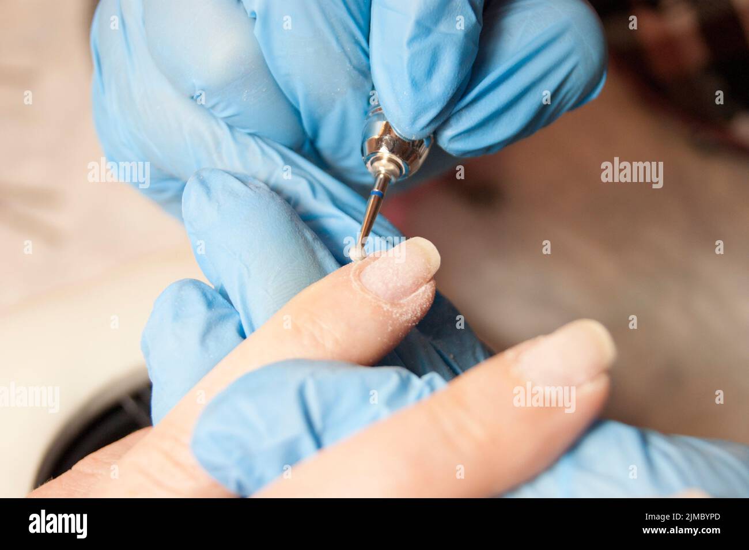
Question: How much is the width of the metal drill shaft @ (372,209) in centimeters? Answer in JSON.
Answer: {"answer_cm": 0.2}

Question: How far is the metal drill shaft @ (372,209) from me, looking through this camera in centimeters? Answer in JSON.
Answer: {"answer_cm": 12.3}

